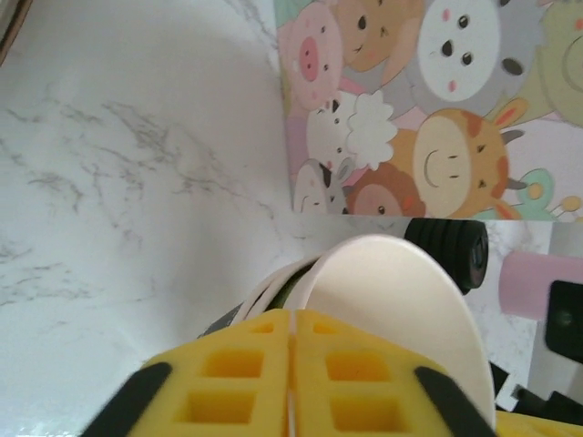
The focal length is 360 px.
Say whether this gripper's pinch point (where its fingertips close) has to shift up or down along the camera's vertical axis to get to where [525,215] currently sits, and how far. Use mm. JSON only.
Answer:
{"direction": "up", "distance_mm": 30}

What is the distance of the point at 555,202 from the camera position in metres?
0.156

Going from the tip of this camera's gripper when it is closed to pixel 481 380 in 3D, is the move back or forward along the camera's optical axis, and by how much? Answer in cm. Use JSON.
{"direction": "forward", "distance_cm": 3.2}

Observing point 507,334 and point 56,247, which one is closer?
point 56,247

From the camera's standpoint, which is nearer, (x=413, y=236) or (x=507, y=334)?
(x=413, y=236)

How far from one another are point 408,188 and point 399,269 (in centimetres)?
7.7

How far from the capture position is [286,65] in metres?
0.267

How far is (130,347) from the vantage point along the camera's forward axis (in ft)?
0.689

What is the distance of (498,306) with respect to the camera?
568mm

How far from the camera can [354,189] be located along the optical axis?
24.1cm

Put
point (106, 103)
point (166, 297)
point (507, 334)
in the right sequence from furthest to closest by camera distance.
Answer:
1. point (507, 334)
2. point (166, 297)
3. point (106, 103)

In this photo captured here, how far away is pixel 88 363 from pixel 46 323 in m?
0.033

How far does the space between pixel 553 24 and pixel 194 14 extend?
0.196 meters

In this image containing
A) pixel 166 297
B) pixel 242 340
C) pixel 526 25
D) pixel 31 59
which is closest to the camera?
pixel 242 340

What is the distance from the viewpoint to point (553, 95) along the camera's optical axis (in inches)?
5.82

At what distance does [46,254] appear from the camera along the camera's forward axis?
7.16 inches

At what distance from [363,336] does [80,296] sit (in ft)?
0.576

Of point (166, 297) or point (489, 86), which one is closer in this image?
point (489, 86)

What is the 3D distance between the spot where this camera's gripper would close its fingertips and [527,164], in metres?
0.136

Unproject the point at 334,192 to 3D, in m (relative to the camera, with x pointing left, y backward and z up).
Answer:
(-0.032, -0.255, 0.017)

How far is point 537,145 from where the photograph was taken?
156 millimetres

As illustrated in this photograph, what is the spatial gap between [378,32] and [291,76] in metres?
0.080

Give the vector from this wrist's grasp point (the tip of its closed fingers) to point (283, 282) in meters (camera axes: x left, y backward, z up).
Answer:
(0.003, -0.016, 0.009)

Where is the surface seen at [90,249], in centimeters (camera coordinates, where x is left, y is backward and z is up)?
(11.0, -19.5, -1.8)

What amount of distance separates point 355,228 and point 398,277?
7.41 inches

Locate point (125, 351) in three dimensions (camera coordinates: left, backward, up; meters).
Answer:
(0.097, -0.208, -0.079)

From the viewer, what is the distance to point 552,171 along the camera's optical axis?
0.154 meters
